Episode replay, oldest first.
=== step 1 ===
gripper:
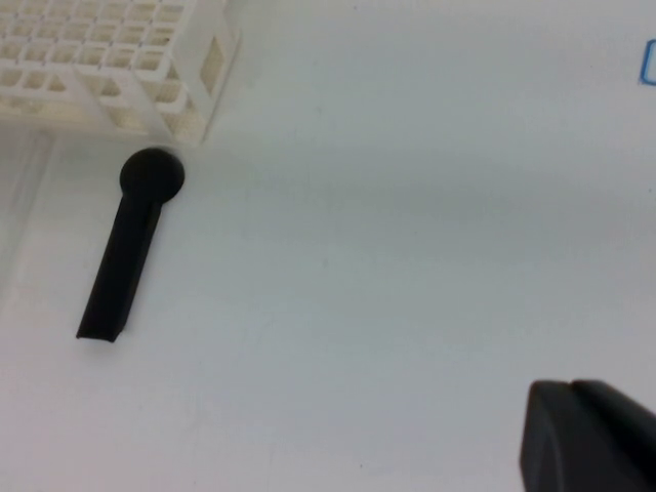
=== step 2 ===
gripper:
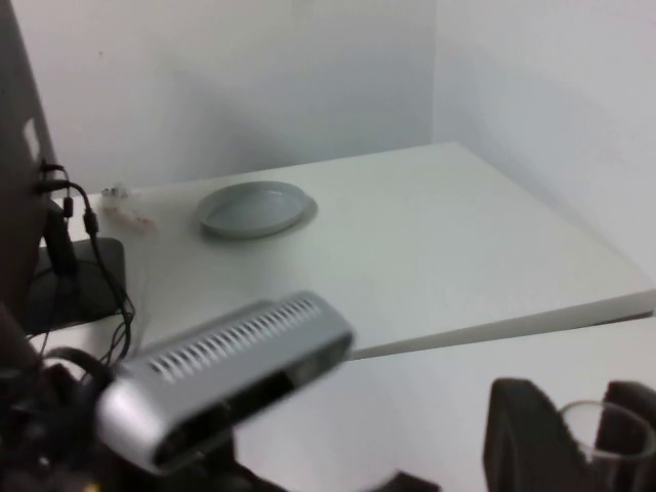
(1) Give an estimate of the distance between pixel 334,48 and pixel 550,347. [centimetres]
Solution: 72.2 cm
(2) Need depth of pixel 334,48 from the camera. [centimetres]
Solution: 113.6 cm
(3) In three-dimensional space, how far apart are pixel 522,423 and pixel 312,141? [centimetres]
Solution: 115.3 cm
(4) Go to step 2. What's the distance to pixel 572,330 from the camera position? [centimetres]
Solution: 66.0 cm
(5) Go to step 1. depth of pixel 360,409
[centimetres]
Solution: 36.2 cm
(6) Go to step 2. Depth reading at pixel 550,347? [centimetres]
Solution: 62.9 cm
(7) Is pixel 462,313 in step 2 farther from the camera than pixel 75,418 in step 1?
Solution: yes
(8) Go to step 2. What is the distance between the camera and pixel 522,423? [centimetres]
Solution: 9.5 cm
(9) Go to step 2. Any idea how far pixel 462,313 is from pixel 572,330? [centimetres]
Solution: 11.4 cm
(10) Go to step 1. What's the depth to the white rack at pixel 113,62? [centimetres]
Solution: 39.6 cm
